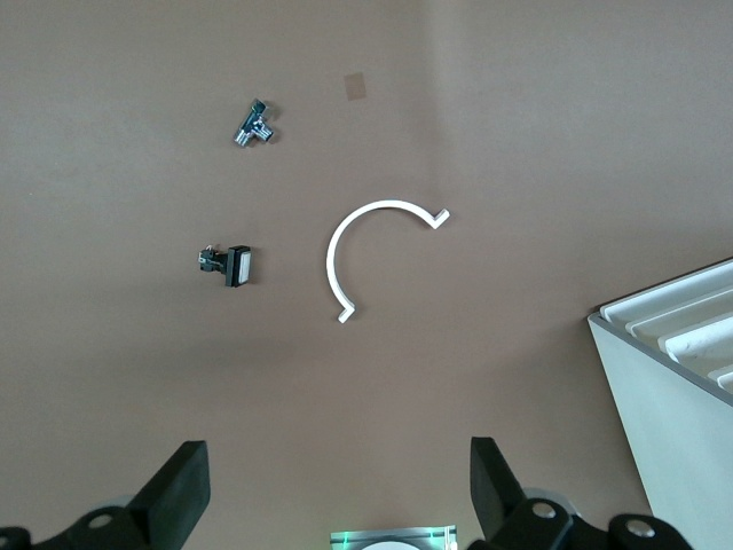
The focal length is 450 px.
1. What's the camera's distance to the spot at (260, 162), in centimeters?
~56.4 centimeters
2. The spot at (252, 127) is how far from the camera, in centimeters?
~54.2 centimeters
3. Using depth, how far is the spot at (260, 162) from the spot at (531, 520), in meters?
~0.537 meters
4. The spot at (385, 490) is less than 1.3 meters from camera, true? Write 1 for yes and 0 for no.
1
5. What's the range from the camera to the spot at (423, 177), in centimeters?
~56.6 centimeters
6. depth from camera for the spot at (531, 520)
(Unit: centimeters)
~10.0 centimeters
